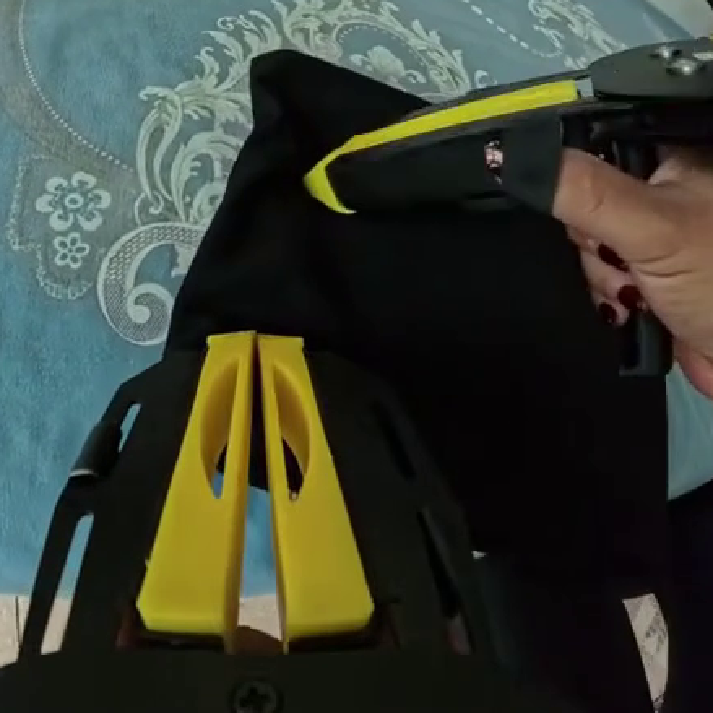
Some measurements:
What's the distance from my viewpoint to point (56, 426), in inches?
6.3 in from the camera.
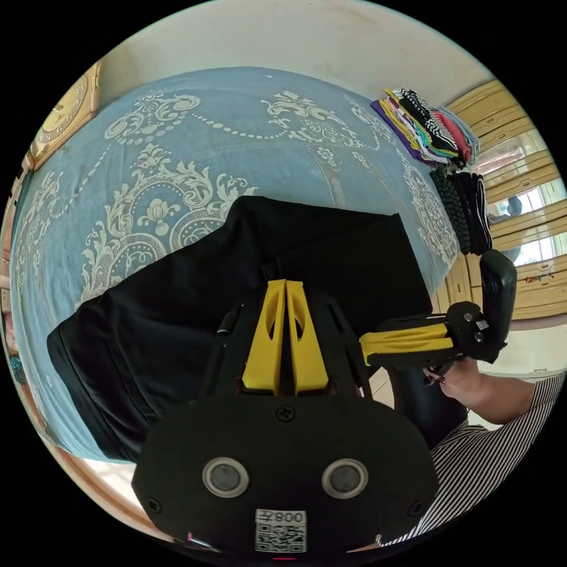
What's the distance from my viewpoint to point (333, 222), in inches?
8.4 in from the camera.
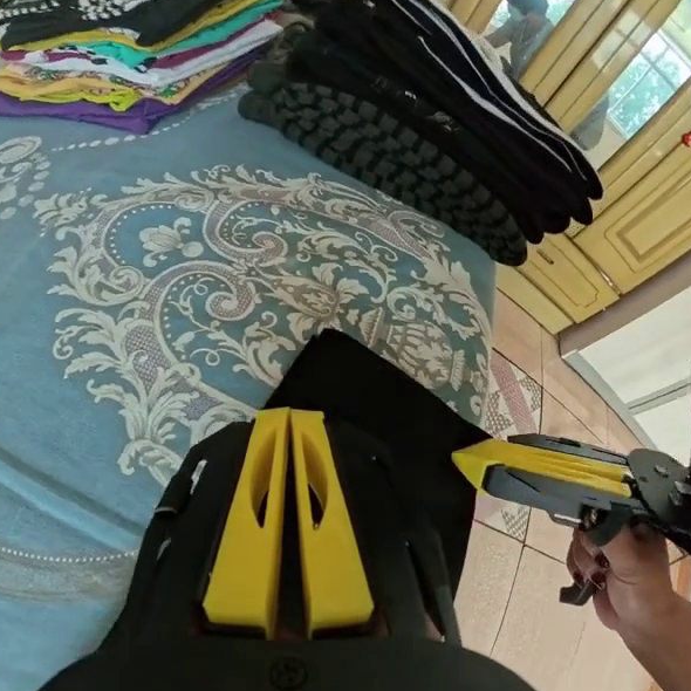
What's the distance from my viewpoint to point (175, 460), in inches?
6.3 in from the camera.
